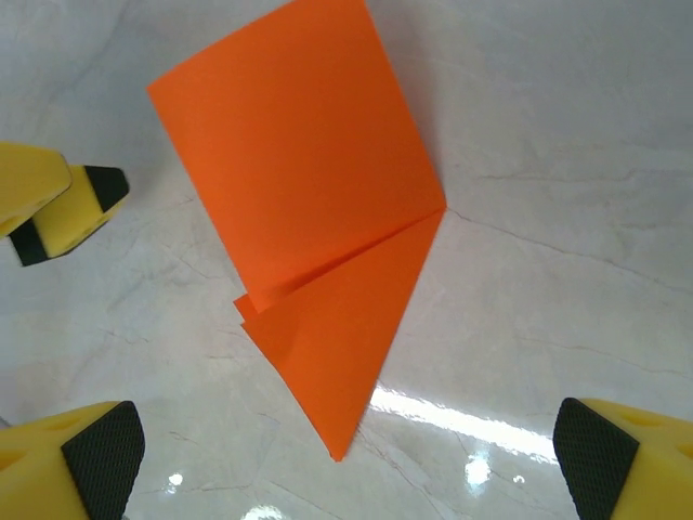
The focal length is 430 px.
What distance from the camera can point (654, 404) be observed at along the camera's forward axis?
0.134 m

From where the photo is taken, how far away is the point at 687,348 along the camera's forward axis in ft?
0.421

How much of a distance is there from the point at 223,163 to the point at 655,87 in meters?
0.151

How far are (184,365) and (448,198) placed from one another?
0.208 m

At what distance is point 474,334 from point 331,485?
0.372ft

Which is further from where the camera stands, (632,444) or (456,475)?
(456,475)

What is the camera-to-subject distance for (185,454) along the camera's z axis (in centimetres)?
28.8

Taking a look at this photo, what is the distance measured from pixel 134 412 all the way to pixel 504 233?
5.18 inches

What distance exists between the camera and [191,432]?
11.16 inches

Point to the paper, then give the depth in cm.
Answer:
(314, 206), 17.3 cm

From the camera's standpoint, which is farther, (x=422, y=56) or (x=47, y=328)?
(x=47, y=328)

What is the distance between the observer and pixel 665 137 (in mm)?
128

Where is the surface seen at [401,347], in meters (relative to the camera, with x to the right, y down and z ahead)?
(0.026, 0.037, 0.186)

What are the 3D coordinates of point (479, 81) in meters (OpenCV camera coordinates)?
(0.052, -0.068, 0.159)

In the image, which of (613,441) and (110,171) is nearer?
(613,441)

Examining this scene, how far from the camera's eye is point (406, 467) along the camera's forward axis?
0.189 metres

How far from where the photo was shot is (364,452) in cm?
20.1

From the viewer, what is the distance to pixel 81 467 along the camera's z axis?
0.243 feet
